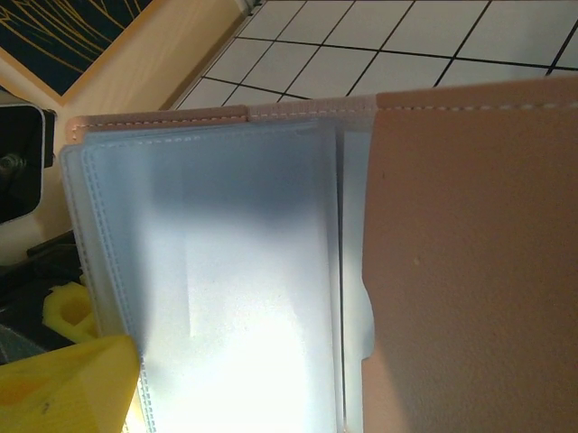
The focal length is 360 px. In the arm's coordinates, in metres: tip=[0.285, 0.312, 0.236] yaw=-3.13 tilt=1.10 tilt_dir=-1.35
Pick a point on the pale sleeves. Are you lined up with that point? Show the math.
Pale sleeves: pixel (226, 271)
Going straight down, the gripper lands at: (296, 351)
Offset right in the picture ≈ -0.008 m
Offset up in the picture ≈ 0.015 m
Picture right, in the arm's axes = (cos(yaw), sin(yaw)) = (cos(-3.13), sin(-3.13)) = (-1.000, -0.012)
Picture up, in the arm's axes = (-sin(yaw), cos(yaw)) = (0.012, -1.000)
Move = offset right × picture right + offset up × picture up = -0.008 × (-1.000, -0.012) + 0.015 × (0.012, -1.000) = (0.008, -0.015) m
Target = tip + move = (0.285, 0.312) + (0.008, -0.015) = (0.293, 0.297) m
Distance to move = √(0.008² + (-0.015)²) = 0.017 m
Lined up (within 0.02 m)? 0.017 < 0.02, so yes
